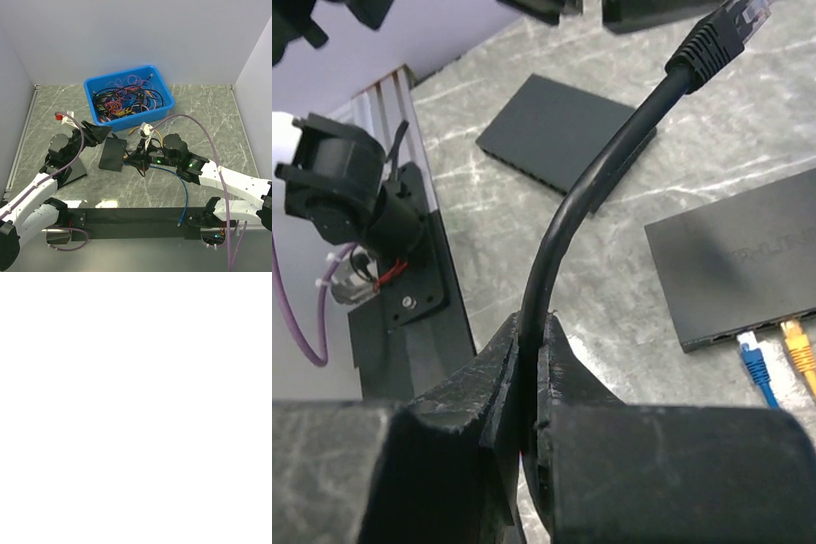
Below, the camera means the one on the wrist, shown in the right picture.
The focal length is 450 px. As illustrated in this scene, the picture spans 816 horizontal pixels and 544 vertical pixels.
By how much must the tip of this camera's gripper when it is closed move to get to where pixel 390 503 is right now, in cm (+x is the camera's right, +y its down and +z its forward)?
(-0.8, 0.0, -11.5)

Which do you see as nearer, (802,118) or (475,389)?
(475,389)

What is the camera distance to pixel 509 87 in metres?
0.52

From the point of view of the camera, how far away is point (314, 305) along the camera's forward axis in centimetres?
49.8

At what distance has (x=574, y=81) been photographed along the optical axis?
1.586 ft

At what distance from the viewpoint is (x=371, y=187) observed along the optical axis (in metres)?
0.38

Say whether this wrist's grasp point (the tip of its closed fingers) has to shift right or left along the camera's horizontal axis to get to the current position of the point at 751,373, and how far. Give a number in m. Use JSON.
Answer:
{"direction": "right", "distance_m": 0.140}

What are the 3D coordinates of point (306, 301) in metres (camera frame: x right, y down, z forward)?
(-0.269, 0.033, 0.506)

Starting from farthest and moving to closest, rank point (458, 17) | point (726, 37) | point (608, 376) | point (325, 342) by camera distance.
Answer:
point (458, 17) → point (325, 342) → point (608, 376) → point (726, 37)

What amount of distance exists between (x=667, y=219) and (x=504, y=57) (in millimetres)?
336

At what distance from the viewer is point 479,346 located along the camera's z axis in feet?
1.29

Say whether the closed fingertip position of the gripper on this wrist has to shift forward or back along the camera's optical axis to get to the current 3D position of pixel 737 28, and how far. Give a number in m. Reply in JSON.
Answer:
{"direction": "back", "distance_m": 0.027}

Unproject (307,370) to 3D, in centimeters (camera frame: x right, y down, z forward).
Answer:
(-24.6, 10.2, 46.4)

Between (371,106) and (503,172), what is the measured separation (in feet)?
0.91

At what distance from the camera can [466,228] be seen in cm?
45.8

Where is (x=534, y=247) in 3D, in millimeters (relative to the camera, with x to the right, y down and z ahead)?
(-9, -23, 415)

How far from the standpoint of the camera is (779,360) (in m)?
0.30

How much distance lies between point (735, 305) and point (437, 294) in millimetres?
262

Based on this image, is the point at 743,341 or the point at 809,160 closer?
the point at 743,341

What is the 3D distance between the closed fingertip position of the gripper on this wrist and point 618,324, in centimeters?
21.4

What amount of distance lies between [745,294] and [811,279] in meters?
0.04

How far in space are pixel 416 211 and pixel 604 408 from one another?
468 millimetres

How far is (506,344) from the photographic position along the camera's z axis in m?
0.11

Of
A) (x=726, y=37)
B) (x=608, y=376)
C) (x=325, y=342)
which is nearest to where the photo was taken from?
(x=726, y=37)

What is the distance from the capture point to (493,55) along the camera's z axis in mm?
560

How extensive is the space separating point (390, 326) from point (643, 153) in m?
0.29

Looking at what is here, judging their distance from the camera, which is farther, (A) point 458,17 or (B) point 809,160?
(A) point 458,17
